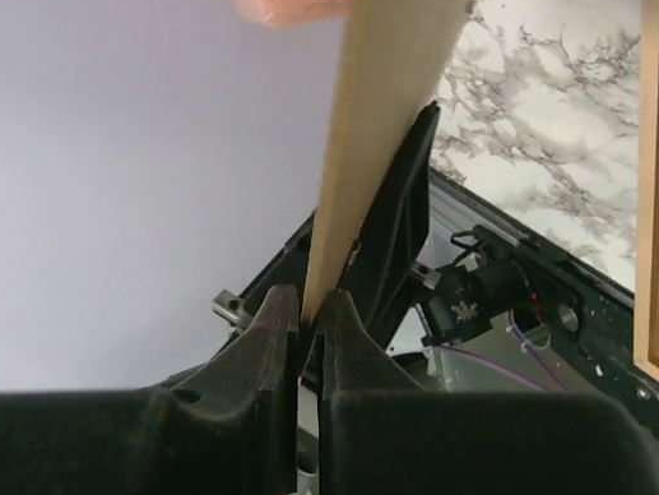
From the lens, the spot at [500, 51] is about 20 inches away.
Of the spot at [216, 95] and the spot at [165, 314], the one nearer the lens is the spot at [216, 95].
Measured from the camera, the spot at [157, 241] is 30 inches away.
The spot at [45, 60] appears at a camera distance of 24 inches.
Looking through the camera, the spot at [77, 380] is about 33 inches away.
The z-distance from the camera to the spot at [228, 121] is 28 inches.
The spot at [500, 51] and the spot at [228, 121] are 15 inches apart.
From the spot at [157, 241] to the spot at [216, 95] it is 9 inches.
